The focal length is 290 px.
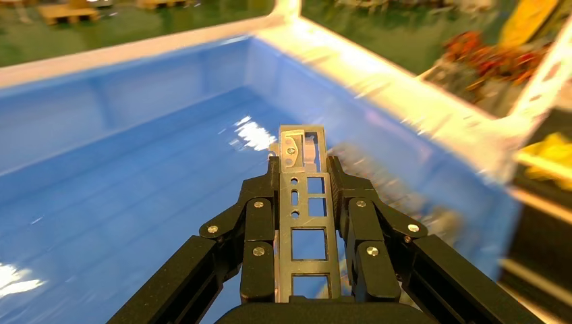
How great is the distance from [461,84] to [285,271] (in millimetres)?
1296

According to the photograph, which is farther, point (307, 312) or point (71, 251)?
point (71, 251)

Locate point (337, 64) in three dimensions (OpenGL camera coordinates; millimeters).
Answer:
(95, 189, -547)

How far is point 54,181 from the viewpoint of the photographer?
0.26 m

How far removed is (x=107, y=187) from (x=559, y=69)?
21.38 inches

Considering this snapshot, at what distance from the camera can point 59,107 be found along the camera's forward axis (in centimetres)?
26.3

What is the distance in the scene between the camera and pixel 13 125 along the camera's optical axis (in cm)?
24.5

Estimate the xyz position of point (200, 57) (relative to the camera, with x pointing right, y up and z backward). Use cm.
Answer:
(-10.2, 12.9, -34.7)

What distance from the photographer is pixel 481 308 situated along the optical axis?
0.07 metres

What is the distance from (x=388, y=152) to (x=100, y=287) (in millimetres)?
294

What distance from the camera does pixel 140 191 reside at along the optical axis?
0.27 meters

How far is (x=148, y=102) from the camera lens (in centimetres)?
32.5

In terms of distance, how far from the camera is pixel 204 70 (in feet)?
1.19

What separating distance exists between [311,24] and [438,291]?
62.1 centimetres

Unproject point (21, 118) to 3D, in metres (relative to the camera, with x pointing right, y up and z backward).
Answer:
(-0.225, 0.040, -0.246)

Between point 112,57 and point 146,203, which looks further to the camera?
point 112,57

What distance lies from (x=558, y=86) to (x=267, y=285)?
485 millimetres

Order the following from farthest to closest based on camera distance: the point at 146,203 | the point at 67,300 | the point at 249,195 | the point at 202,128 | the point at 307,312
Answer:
the point at 202,128 > the point at 146,203 > the point at 67,300 > the point at 249,195 > the point at 307,312

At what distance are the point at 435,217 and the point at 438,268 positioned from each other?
234 millimetres

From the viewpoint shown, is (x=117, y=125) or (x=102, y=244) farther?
(x=117, y=125)

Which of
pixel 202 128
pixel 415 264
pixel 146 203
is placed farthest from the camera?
pixel 202 128

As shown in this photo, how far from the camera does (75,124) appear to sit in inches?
11.05

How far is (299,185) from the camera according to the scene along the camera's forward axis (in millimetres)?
154
